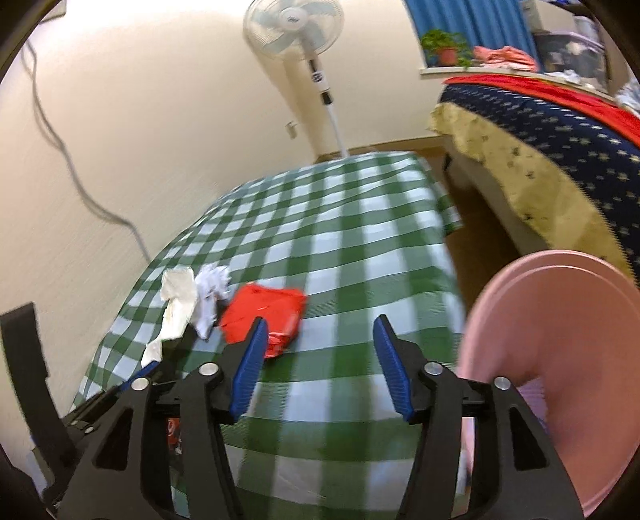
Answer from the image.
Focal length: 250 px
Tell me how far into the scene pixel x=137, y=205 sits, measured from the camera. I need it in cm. 36.6 centimetres
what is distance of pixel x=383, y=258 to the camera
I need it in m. 0.218 metres
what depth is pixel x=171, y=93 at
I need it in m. 0.415 metres
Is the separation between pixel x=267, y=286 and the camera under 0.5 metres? yes
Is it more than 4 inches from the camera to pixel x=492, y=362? yes
